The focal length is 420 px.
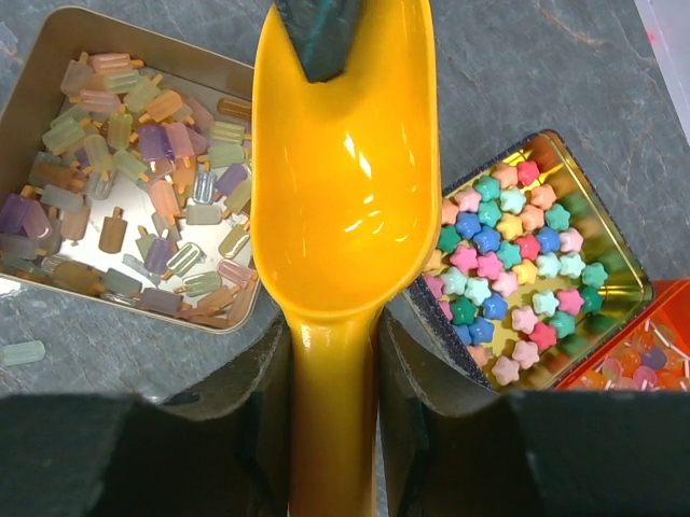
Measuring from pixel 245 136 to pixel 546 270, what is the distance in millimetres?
282

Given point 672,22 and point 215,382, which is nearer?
point 215,382

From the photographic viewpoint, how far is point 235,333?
33.0 centimetres

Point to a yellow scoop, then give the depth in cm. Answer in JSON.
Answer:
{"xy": [345, 194], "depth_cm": 13.8}

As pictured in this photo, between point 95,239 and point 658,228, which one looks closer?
point 95,239

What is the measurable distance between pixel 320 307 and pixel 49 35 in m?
0.295

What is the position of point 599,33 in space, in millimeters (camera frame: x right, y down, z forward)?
(263, -232, 427)

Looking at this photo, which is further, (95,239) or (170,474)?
(95,239)

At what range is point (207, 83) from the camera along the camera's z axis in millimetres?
341

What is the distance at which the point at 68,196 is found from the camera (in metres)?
0.308

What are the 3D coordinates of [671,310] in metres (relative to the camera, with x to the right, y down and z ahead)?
(0.307, 0.048, 0.390)

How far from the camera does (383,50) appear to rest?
0.128 m

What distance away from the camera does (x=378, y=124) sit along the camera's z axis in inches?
5.29

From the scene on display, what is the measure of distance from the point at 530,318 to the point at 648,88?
28.6 centimetres

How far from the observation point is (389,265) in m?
0.125

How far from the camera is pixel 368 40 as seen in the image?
0.129 metres

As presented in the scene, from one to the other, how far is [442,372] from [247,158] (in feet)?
0.954

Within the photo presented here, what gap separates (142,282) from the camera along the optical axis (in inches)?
12.54
